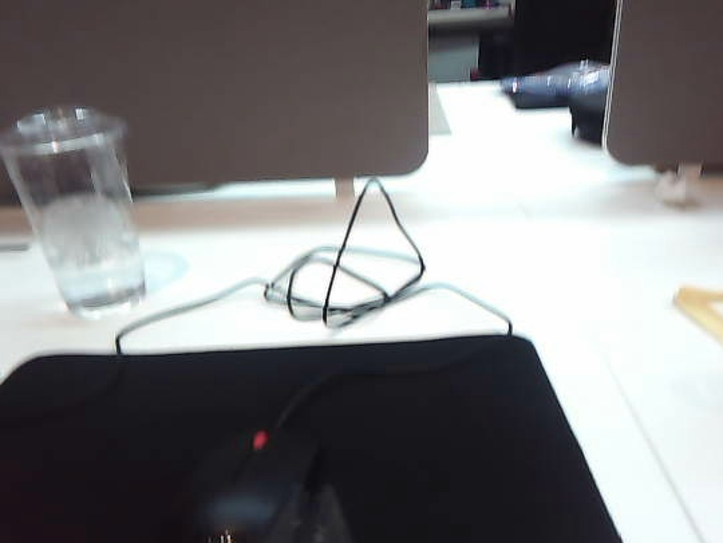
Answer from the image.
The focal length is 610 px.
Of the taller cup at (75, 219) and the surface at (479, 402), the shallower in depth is the surface at (479, 402).
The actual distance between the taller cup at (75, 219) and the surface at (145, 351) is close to 11.3 cm.
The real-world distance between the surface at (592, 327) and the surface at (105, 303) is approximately 37.8 cm.
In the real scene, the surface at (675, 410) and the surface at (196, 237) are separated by 47.1 cm, point to point.
